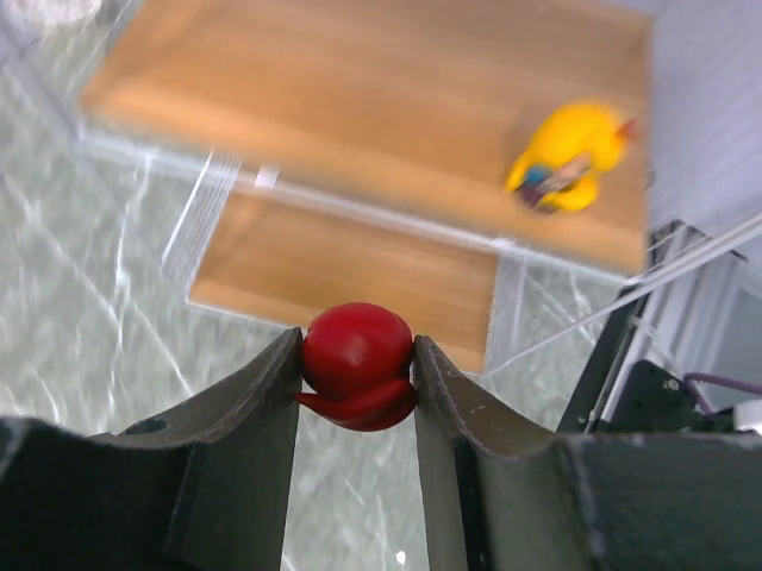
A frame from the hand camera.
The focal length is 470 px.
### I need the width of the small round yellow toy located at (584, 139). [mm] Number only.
35

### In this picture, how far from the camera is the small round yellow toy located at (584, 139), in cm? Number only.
18.5

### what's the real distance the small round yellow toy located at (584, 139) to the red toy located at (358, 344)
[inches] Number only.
5.1

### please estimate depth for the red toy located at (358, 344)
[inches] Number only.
5.1

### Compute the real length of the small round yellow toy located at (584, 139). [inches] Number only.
2.1

